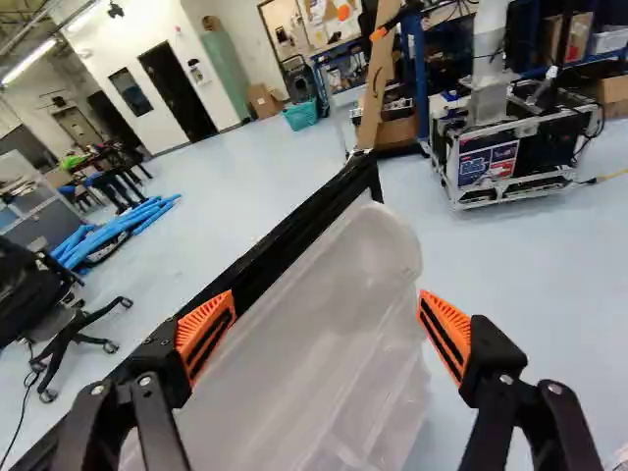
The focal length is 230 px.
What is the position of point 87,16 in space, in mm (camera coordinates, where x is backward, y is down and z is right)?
(-4424, -4660, -4802)

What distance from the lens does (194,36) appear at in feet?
15.530

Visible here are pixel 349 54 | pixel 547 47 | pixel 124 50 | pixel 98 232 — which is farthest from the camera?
pixel 124 50

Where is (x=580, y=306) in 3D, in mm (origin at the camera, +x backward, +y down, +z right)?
(-803, 219, 907)

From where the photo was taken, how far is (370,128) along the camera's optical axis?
1.853 m

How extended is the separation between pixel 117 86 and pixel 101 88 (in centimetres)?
59.0

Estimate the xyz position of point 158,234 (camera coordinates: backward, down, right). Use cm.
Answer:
(-245.6, -11.3, -173.8)

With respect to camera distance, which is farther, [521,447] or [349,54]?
[349,54]

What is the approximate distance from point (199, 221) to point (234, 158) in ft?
6.329

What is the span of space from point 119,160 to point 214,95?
2.573m

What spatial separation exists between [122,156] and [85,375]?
15.334 ft

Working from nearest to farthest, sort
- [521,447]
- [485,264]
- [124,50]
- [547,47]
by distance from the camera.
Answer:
[521,447] < [485,264] < [547,47] < [124,50]

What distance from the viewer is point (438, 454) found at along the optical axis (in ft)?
2.028

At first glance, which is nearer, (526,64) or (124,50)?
(526,64)

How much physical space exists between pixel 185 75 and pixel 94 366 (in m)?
6.262

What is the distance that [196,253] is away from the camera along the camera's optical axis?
1901mm

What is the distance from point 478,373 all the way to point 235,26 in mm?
7162

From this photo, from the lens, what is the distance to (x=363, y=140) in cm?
191.1

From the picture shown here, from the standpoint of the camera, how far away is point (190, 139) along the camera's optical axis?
6140 millimetres

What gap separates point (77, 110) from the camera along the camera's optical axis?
5634 millimetres

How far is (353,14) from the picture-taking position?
342.5 centimetres

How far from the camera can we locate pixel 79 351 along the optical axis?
55.56 inches

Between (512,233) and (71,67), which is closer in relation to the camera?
(512,233)
